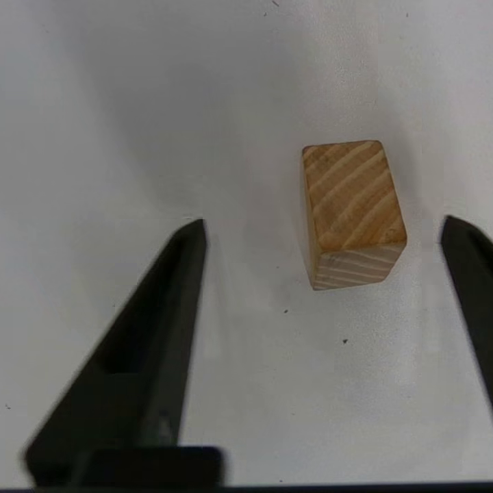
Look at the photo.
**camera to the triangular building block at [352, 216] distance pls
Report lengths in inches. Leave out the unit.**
5.0

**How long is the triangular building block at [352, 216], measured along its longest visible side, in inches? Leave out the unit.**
1.9

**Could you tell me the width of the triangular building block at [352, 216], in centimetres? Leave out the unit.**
2.7

